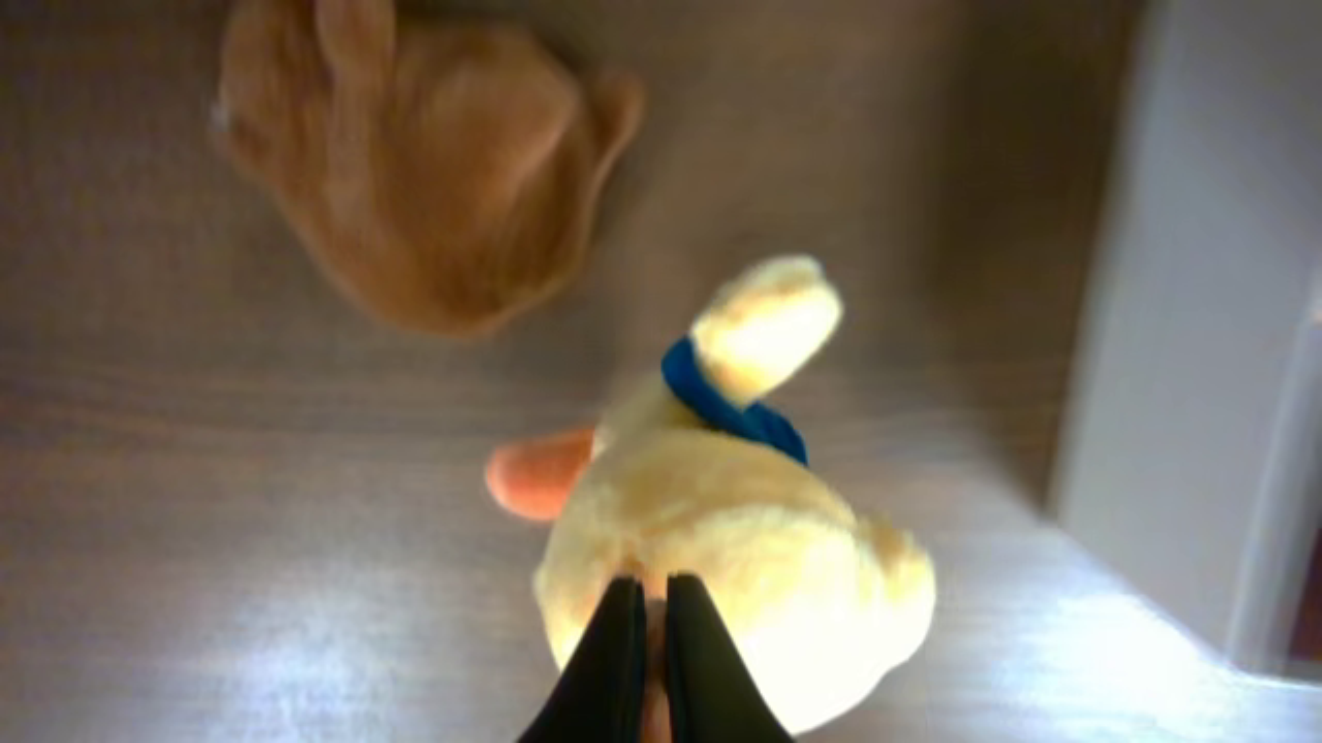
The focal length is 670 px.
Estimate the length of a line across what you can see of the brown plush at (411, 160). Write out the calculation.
Real size ≈ 11.1 cm
Edge pixels: (220, 97), (592, 221)
Size in pixels = √((592 - 220)² + (221 - 97)²) = 392 px
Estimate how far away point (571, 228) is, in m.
0.20
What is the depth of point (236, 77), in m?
0.18
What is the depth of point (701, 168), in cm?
24.0
